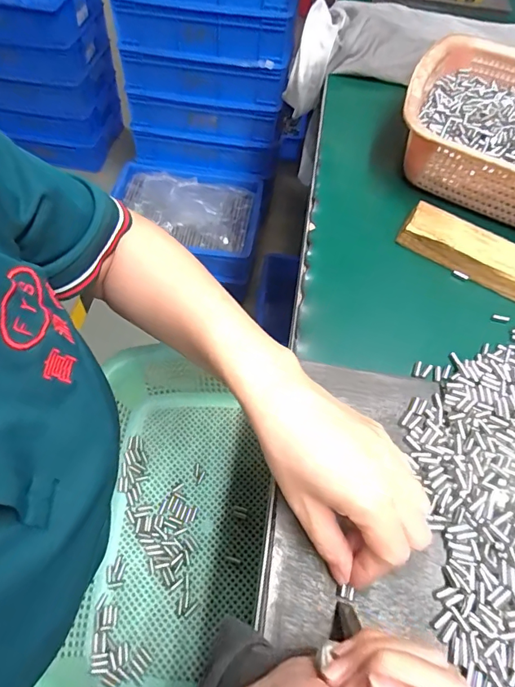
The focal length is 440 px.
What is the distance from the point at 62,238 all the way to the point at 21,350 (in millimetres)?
88

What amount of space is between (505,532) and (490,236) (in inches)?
9.73

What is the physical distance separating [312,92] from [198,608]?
23.49 inches

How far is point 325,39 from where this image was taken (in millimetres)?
527

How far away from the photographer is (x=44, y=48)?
106.9 cm

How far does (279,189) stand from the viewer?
130.2cm

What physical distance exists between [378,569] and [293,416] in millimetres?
92

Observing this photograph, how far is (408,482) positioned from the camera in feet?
0.83

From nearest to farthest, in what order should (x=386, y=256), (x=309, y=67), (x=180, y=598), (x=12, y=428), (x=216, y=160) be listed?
(x=12, y=428) → (x=180, y=598) → (x=386, y=256) → (x=309, y=67) → (x=216, y=160)

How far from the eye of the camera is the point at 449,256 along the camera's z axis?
15.54 inches

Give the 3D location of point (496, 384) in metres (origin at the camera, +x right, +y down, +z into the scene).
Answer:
(0.174, 0.029, 0.335)

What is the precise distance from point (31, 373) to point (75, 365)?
0.03m

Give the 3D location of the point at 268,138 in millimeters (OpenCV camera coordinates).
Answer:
(25, -510, 1092)

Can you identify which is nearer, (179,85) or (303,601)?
(303,601)

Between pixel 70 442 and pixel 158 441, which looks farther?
pixel 158 441

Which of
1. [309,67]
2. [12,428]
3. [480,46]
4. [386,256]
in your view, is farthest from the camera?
[309,67]

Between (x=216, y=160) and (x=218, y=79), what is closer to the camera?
(x=218, y=79)

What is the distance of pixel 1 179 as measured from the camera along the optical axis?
0.750 feet

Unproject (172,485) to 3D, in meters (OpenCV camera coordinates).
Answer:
(-0.083, 0.136, 0.423)

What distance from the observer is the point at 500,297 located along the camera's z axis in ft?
1.29

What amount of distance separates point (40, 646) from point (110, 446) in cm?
10.0

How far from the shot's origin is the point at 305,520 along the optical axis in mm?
252

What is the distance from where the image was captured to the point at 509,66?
48.1 centimetres
